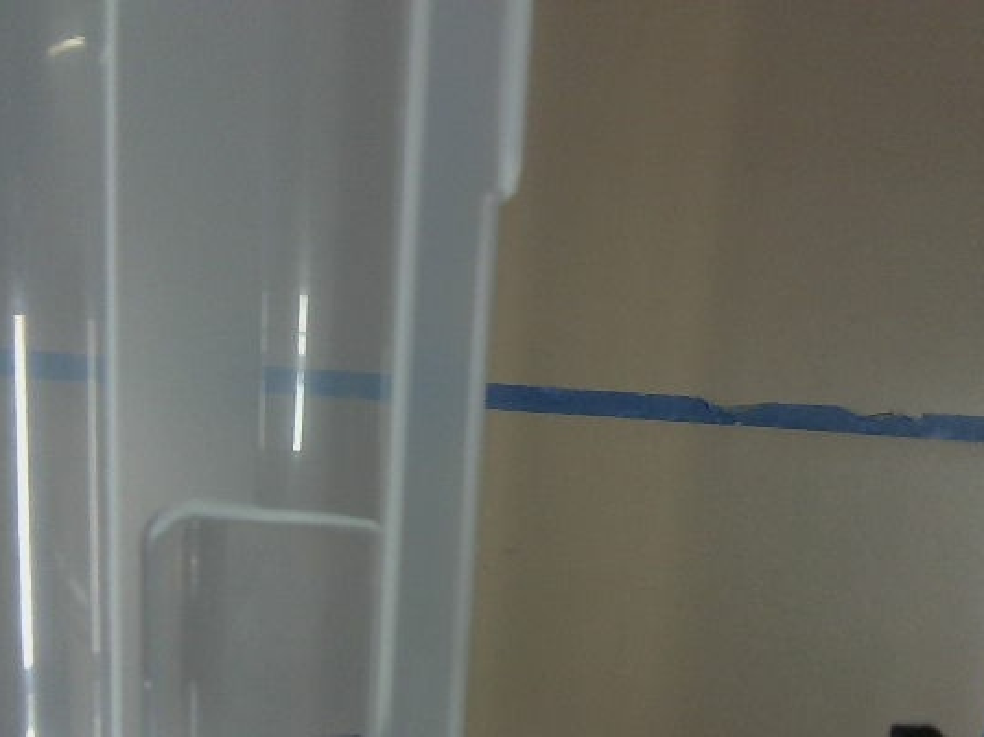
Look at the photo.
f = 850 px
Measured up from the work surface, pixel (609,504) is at 0.000 metres.
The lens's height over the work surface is 0.318 metres.
